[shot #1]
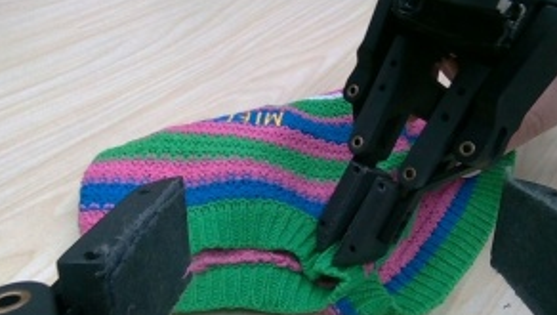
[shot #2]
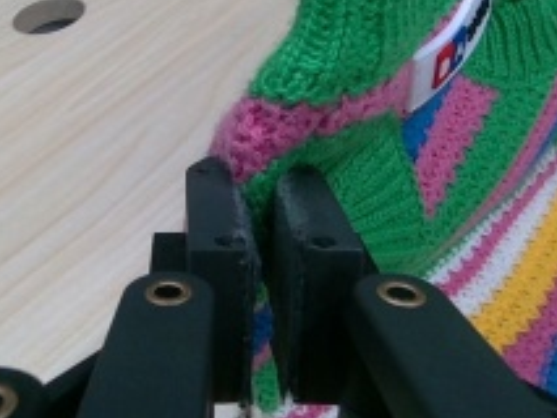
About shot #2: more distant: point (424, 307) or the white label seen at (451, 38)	the white label seen at (451, 38)
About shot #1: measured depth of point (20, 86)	29.6 cm
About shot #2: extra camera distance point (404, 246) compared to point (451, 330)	7.5 cm
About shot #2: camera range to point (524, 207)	20.3 cm
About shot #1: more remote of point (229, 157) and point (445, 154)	point (229, 157)
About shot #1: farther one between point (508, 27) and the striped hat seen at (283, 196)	the striped hat seen at (283, 196)
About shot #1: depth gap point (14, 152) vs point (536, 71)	12.0 cm
